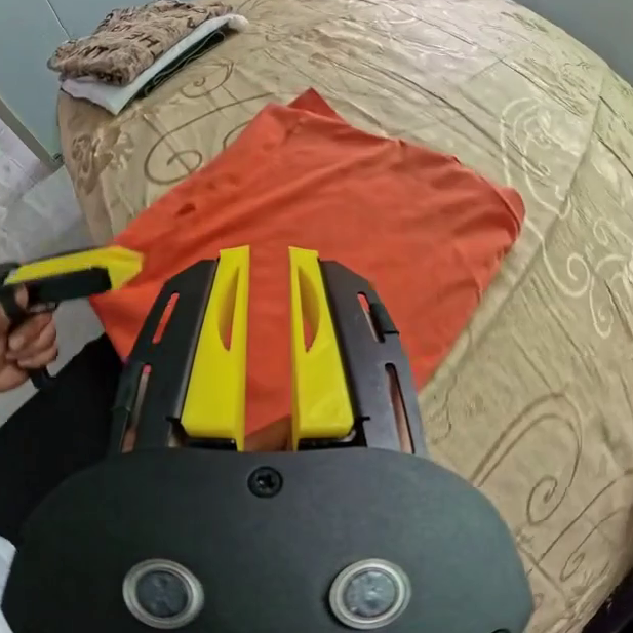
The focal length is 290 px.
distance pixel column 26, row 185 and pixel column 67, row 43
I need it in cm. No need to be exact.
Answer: around 173 centimetres
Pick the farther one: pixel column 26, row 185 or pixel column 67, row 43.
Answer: pixel column 26, row 185
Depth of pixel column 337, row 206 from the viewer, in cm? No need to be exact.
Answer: around 36 centimetres
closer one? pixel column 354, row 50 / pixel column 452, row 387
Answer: pixel column 452, row 387
